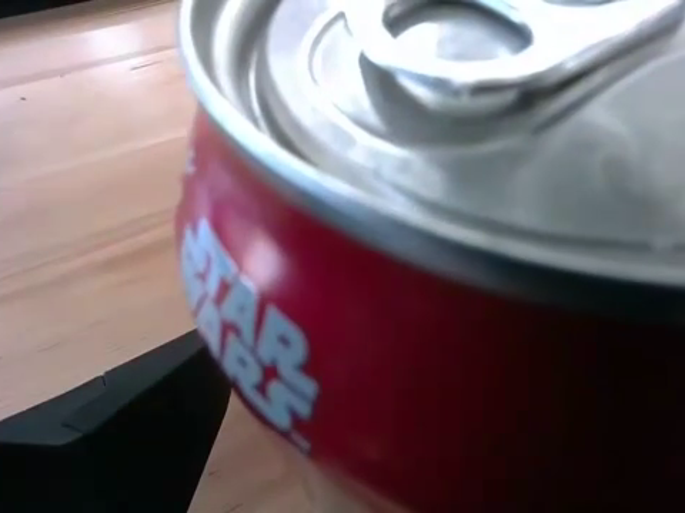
what depth is pixel (196, 359) at
Give it in inches. Reply in plain English.
Answer: Roughly 3.5 inches.
Measure pixel (84, 329) to pixel (169, 205), straight line. Give it in inches. Reply in plain English.
Answer: Looks like 2.3 inches.
Which is at less depth: pixel (87, 223) or pixel (134, 342)? Reply in plain English.
Answer: Pixel (134, 342) sits closer.
Who's closer to the camera, pixel (104, 97) or pixel (169, 205)? Reply in plain English.
Answer: That would be pixel (169, 205).
Along the viewing direction, how far away is pixel (186, 109) (inches)? Reply in plain English.
Answer: 9.4 inches, roughly.
Report the depth value at pixel (84, 329). Give it in inches. Reply in plain English.
Answer: About 6.4 inches.
